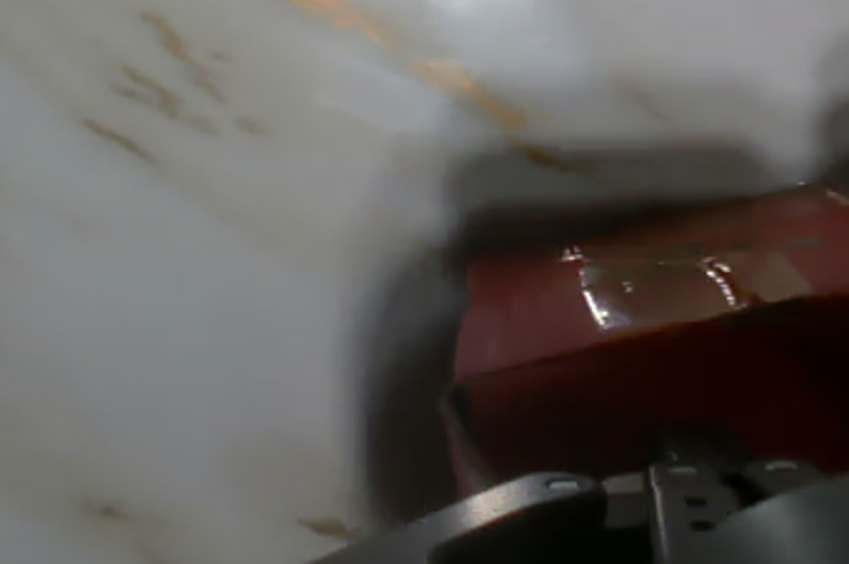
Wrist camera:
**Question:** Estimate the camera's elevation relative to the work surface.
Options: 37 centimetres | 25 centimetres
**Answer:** 37 centimetres

